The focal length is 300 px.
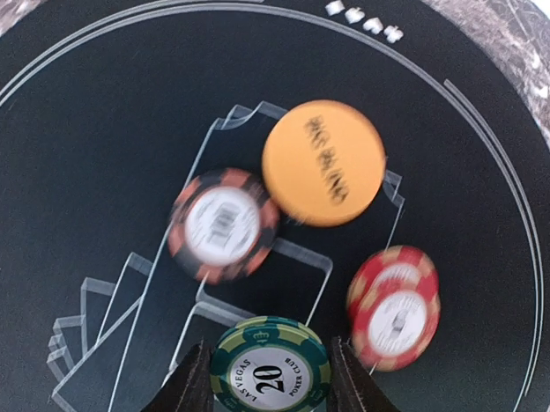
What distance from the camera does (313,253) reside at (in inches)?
4.68

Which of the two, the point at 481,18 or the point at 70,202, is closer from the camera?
the point at 70,202

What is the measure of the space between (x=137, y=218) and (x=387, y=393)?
5.41 inches

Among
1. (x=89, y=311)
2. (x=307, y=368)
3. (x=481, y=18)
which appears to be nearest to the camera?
(x=307, y=368)

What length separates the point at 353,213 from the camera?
117 millimetres

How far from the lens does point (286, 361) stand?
0.086 m

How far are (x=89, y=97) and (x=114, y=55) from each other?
2.3 cm

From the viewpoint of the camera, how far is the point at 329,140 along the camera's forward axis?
0.118m

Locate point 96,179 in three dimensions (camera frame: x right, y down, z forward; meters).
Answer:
(-0.076, -0.011, 0.113)

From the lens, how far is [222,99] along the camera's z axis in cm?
12.0

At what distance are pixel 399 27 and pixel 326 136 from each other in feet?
0.264

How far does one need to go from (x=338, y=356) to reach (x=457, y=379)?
0.097 meters

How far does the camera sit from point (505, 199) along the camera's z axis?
0.129 metres

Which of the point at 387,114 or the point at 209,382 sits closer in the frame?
the point at 209,382

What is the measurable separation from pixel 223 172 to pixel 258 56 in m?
0.055

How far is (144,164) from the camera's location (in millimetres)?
116

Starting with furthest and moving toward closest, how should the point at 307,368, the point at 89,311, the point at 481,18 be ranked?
the point at 481,18 → the point at 89,311 → the point at 307,368

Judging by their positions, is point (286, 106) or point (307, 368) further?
point (286, 106)

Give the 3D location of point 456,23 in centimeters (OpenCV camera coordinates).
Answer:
(11.0, -11.0, 13.6)

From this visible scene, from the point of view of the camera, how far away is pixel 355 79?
0.412 ft

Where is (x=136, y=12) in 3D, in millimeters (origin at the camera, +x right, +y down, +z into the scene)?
(-69, -98, 119)

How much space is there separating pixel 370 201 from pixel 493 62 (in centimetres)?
12.6

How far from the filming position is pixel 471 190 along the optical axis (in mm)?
127
